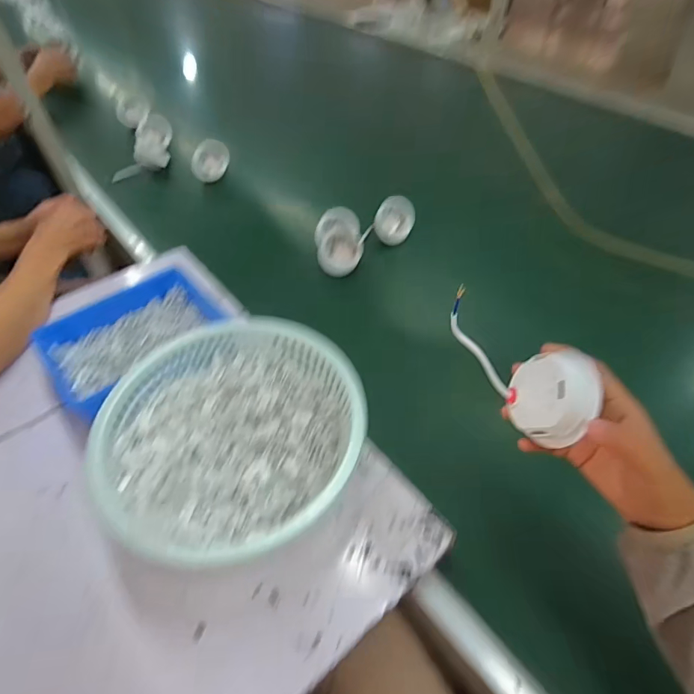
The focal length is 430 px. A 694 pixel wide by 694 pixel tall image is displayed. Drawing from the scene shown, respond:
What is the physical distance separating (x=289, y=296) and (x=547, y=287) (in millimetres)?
698

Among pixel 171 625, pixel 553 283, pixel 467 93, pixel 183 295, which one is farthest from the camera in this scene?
pixel 467 93

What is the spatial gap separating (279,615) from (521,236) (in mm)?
970

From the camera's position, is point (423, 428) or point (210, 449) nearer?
point (210, 449)

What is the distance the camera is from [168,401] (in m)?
0.452

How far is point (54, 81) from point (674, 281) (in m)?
1.690

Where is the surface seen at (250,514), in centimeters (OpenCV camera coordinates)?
(-8.8, 15.4, 39.6)

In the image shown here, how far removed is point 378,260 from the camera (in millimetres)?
1215

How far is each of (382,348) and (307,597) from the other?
35.37 inches

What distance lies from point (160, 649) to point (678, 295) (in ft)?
2.911

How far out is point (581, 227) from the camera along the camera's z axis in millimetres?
929

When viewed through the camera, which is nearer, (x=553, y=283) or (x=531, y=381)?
(x=531, y=381)

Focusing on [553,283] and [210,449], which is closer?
[210,449]

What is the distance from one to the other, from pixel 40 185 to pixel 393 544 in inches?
65.27

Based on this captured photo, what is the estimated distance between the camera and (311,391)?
475 millimetres

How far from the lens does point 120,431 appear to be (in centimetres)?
42.4

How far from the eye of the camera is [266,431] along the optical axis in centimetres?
46.5

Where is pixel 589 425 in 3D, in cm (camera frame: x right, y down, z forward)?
(16.5, 5.3, 29.5)

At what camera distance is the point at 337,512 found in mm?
444

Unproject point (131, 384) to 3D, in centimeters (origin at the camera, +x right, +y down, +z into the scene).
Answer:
(-21.9, 3.8, 44.0)

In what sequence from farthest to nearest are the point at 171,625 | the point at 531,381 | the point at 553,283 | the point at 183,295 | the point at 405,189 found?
the point at 405,189 > the point at 553,283 > the point at 183,295 > the point at 171,625 > the point at 531,381

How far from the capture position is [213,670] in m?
0.364

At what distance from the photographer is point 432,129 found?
116.9cm
